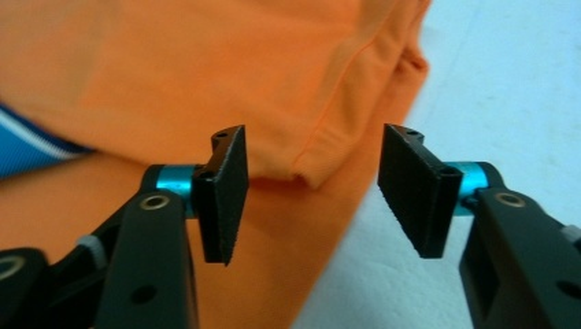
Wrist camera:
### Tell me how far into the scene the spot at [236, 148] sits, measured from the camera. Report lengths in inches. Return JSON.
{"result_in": 3.7}

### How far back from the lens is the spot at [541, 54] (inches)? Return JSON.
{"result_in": 7.1}

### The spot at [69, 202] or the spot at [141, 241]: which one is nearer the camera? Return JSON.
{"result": "spot at [141, 241]"}

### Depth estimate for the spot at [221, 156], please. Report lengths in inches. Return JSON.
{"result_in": 3.3}

